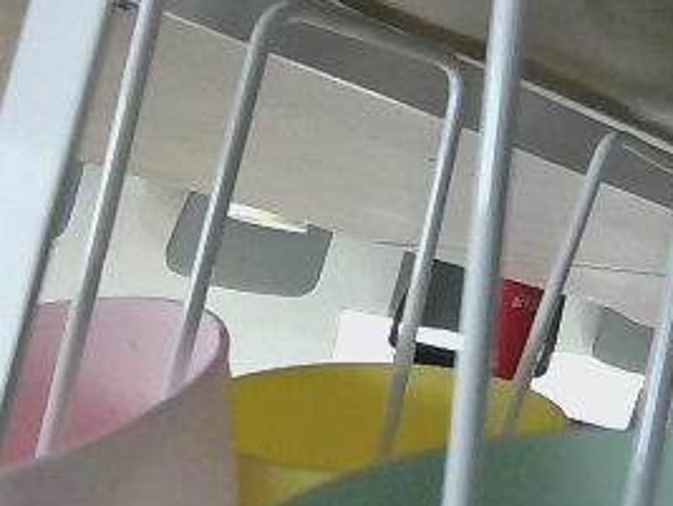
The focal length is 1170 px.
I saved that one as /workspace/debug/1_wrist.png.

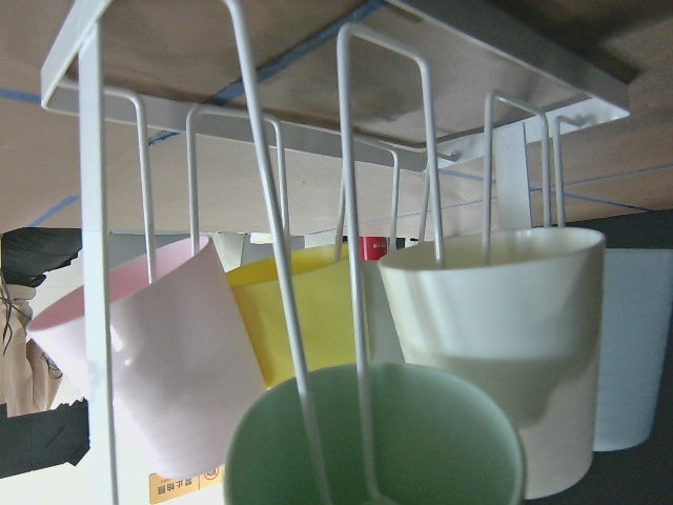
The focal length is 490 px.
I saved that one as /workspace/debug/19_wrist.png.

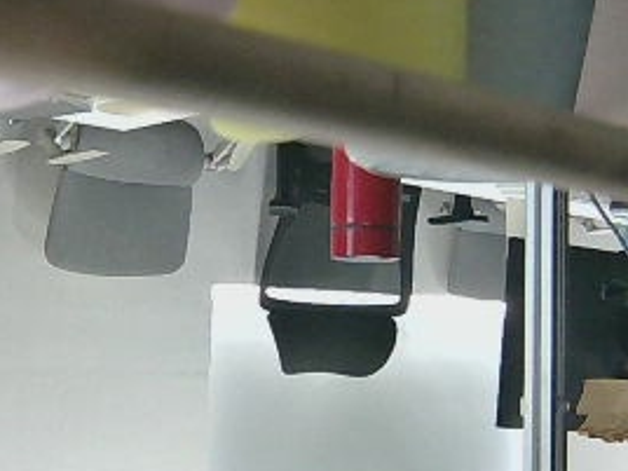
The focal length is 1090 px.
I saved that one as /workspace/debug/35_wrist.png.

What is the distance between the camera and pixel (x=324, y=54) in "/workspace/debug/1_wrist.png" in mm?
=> 223
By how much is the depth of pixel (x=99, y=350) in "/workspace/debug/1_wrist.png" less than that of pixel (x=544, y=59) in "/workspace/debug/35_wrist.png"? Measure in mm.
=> 47
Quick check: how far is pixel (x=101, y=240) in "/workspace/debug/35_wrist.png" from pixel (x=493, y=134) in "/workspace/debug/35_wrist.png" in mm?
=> 2630
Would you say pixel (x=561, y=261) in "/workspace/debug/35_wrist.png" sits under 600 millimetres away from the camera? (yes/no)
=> no
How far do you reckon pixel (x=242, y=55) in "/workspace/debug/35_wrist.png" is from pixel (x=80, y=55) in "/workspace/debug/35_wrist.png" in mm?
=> 24
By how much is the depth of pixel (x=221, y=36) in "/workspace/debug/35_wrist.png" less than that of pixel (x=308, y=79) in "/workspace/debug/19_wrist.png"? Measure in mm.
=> 71
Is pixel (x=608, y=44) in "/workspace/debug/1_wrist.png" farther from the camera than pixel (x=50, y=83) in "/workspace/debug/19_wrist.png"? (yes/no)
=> yes
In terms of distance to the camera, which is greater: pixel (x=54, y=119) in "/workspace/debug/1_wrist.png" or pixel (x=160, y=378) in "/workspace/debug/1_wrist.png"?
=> pixel (x=160, y=378) in "/workspace/debug/1_wrist.png"
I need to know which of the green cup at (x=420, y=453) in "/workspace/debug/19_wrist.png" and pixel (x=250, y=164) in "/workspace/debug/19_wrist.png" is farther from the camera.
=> pixel (x=250, y=164) in "/workspace/debug/19_wrist.png"
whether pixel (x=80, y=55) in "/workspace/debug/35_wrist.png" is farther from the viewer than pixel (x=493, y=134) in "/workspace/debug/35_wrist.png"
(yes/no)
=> no
